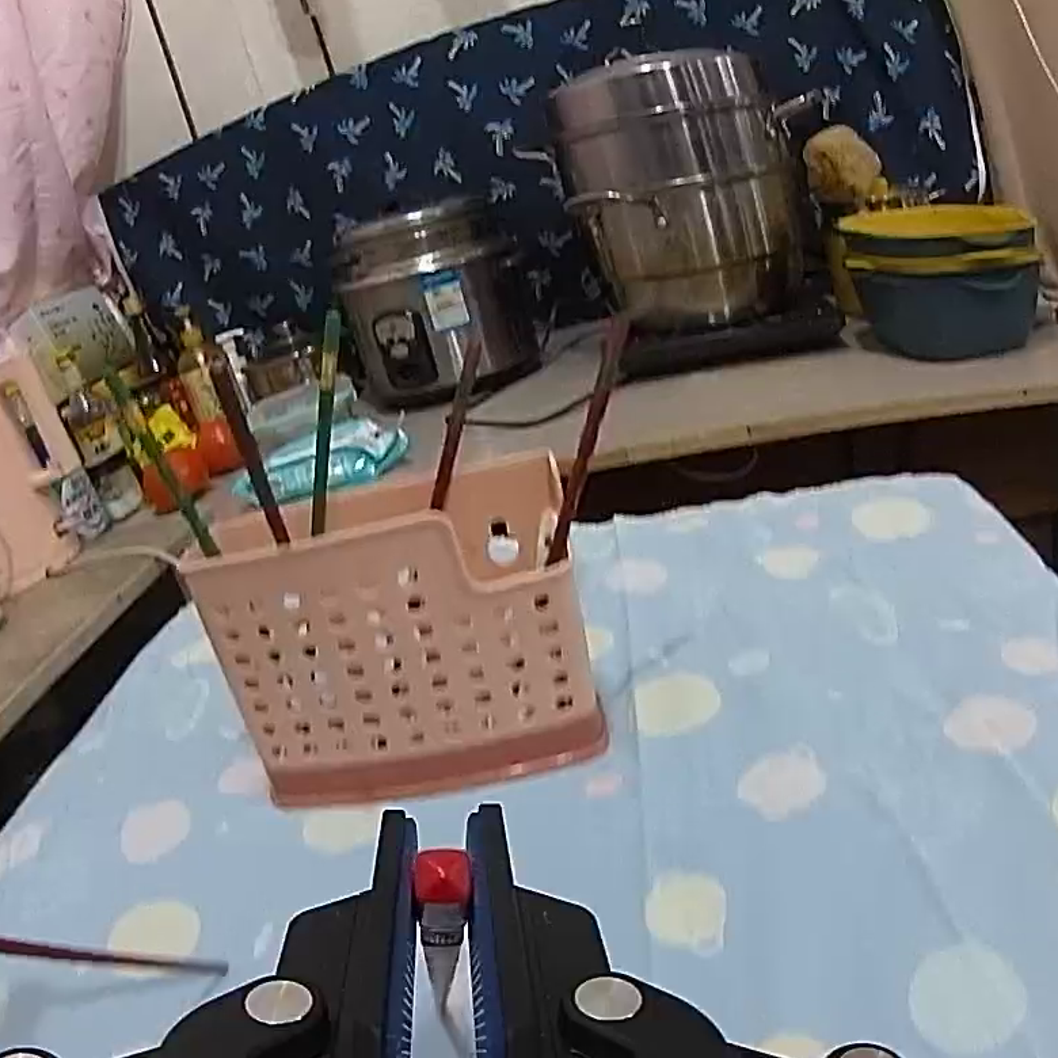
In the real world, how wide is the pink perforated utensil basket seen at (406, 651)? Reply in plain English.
About 182 mm across.

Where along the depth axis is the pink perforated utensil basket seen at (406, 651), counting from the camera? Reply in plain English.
The depth is 401 mm.

